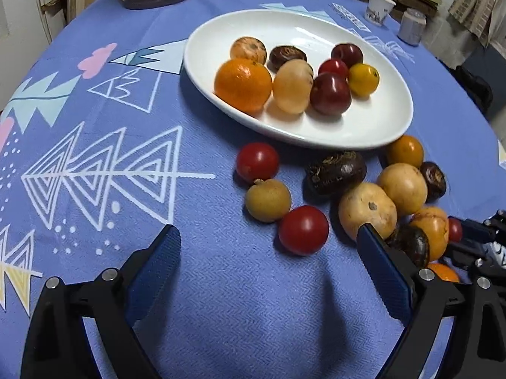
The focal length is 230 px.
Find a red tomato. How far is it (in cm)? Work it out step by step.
Location: (304, 228)
Edges: (286, 248), (322, 212)
Span in the image = sqrt((322 - 286)^2 + (248 - 212)^2) = 51 px
True span ≈ 3.1 cm
Depth = focal length * true span / span in the image = 230 * 3.1 / 51 = 14.0 cm
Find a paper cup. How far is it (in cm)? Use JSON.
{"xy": [380, 7], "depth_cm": 44.5}
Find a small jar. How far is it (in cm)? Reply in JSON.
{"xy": [413, 24], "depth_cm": 41.6}
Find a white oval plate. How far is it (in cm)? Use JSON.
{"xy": [373, 122], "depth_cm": 22.2}
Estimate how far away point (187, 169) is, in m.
0.165
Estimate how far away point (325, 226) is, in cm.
13.4
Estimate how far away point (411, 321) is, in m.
0.047
